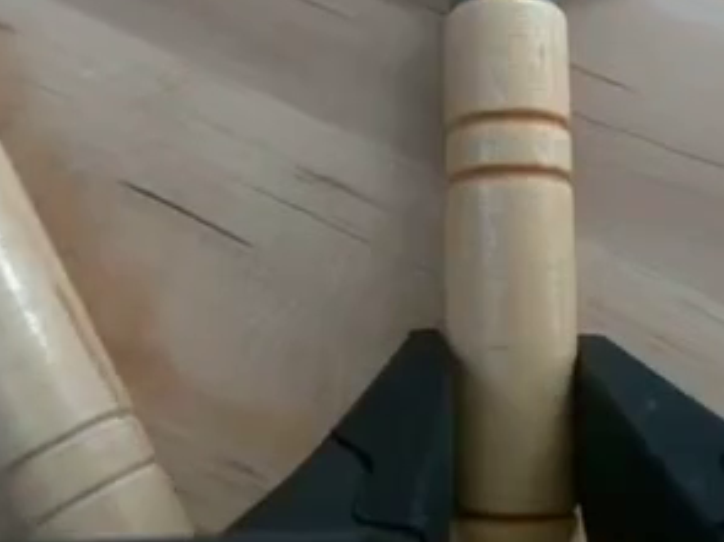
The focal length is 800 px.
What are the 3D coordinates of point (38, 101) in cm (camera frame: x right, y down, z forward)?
(-4.4, -2.4, 11.3)

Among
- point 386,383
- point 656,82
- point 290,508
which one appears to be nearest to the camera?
point 290,508

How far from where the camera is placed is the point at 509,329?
0.09m

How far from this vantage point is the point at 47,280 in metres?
0.10

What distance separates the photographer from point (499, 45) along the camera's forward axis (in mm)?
94

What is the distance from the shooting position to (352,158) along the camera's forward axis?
112 mm

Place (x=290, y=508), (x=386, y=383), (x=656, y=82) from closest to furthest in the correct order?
(x=290, y=508) < (x=386, y=383) < (x=656, y=82)

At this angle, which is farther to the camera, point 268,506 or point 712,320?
point 712,320

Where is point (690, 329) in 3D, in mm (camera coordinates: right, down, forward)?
(48, 9, 110)

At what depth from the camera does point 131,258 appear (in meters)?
0.11

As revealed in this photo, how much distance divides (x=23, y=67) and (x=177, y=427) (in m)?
0.05

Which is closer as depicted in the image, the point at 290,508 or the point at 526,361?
the point at 290,508

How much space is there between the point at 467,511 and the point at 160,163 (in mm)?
62

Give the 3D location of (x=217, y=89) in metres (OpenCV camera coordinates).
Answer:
(-0.020, -0.026, 0.113)

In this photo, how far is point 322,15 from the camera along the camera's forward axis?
0.369 feet

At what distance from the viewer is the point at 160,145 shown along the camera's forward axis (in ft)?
0.37

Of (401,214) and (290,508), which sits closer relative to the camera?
(290,508)

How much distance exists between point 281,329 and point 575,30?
5.9 centimetres

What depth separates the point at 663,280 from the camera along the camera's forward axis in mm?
111

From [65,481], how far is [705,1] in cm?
10.6

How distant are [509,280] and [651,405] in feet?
0.07

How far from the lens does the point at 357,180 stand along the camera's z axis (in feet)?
0.37

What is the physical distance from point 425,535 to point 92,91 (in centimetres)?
8.2
